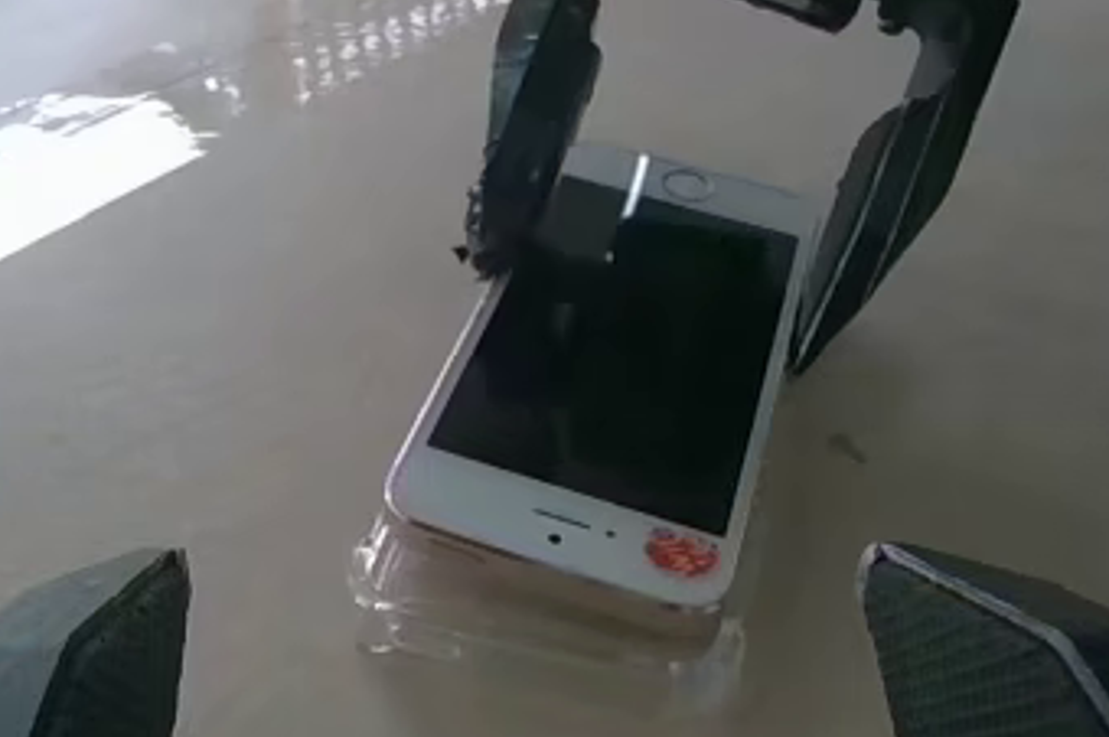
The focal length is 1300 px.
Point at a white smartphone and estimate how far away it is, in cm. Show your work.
Position in the image: (585, 445)
Opposite edges: (473, 318), (770, 417)
Apparent span = √((770 - 473)² + (417 - 318)²) = 313 px
Real span ≈ 5.7 cm
Distance from the camera = focal length · real span / apparent span = 1300 · 5.7 / 313 = 23.7 cm
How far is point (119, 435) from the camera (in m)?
0.234
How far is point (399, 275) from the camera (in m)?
0.272
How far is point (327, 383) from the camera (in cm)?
24.6
